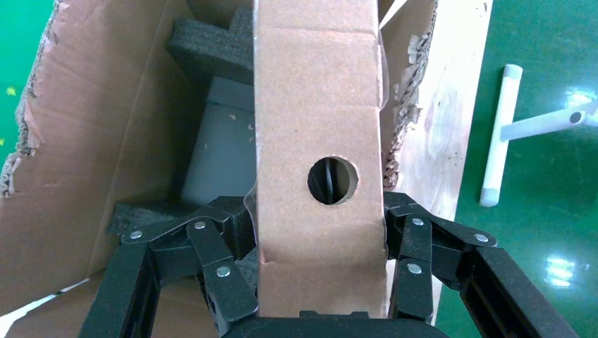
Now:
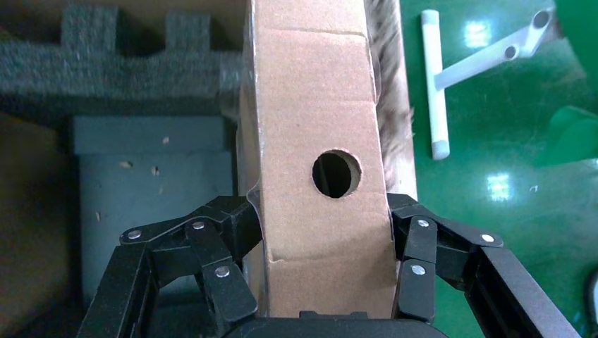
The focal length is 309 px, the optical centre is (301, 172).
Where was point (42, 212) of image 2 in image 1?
[173, 134]
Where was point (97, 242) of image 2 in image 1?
[198, 166]
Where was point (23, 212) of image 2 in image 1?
[165, 130]
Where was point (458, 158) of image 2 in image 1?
[506, 211]
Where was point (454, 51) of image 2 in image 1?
[532, 109]
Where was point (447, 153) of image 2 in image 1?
[495, 202]
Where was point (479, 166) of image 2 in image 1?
[528, 225]
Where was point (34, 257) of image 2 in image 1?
[161, 162]
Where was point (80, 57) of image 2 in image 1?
[235, 39]
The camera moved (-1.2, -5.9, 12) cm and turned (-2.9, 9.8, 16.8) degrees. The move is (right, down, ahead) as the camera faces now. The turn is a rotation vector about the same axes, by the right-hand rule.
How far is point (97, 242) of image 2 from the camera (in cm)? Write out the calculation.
In image 1: (198, 166)
Lens distortion: small
Without the rotation = (198, 166) rotated by (2.9, -9.8, -16.8) degrees = (136, 190)
Shift in y = 190 - 242 = -52 px
Pixels from centre = 190 - 172 = 18 px
Depth = (focal length × move down - pixels from centre × move ahead) / shift = (309 × (-5.9) - 18 × 12) / (-52) = (-1823.1 - 216) / (-52) = -2039.1 / (-52) = 39.2 cm
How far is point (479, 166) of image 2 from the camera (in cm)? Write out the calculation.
In image 1: (528, 225)
Lens distortion: small
Without the rotation = (528, 225) rotated by (2.9, -9.8, -16.8) degrees = (458, 151)
Shift in x = 458 - 479 = -21 px
Pixels from centre = 458 - 301 = 157 px
Depth = (focal length × move right - pixels from centre × move ahead) / shift = (309 × (-1.2) - 157 × 12) / (-21) = (-370.8 - 1884) / (-21) = -2254.8 / (-21) = 107.4 cm
